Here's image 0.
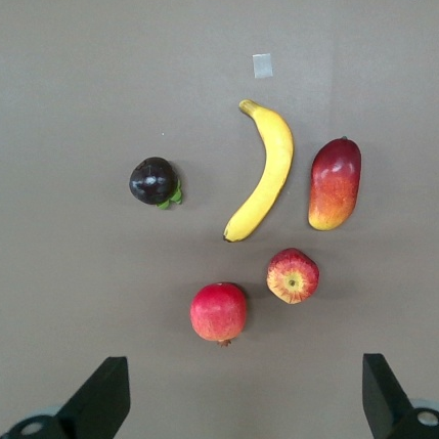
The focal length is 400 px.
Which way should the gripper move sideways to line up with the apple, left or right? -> Right
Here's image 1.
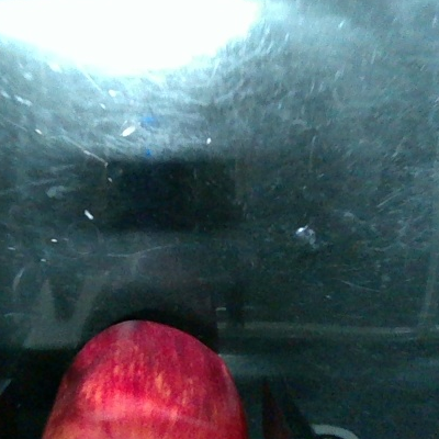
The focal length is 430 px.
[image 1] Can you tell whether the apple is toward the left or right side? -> Left
